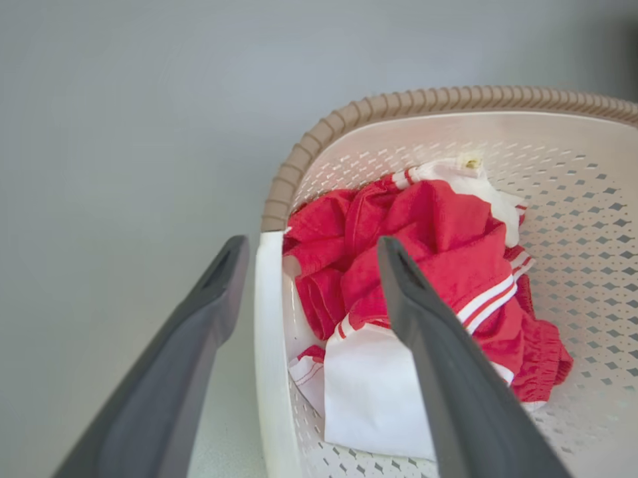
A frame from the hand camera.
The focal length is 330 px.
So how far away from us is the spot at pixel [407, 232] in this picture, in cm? Around 19.4 centimeters.
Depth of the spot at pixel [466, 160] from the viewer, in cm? The camera is 20.3 centimeters from the spot at pixel [466, 160].
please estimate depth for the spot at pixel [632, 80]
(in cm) The depth is 32.4 centimeters.
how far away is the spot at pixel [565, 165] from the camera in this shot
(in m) About 0.212 meters from the camera.
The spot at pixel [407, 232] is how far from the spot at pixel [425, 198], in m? About 0.025 meters, straight-line.
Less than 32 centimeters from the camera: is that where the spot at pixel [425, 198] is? yes
